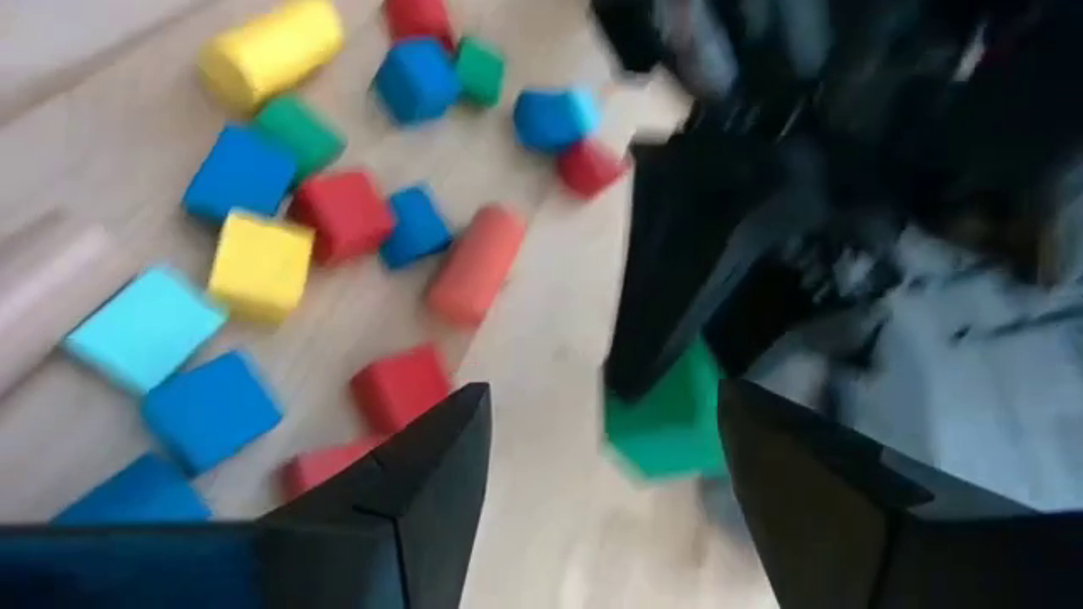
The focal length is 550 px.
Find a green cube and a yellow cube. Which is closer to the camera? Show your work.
Green cube: pixel (291, 124), depth ≈ 23.2 cm
Yellow cube: pixel (264, 246), depth ≈ 20.0 cm
Depths: 20.0 < 23.2
Closer: yellow cube
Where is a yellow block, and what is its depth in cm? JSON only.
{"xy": [258, 60], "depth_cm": 22.5}
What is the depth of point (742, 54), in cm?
14.2
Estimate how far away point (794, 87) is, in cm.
13.9
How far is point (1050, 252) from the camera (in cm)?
14.1
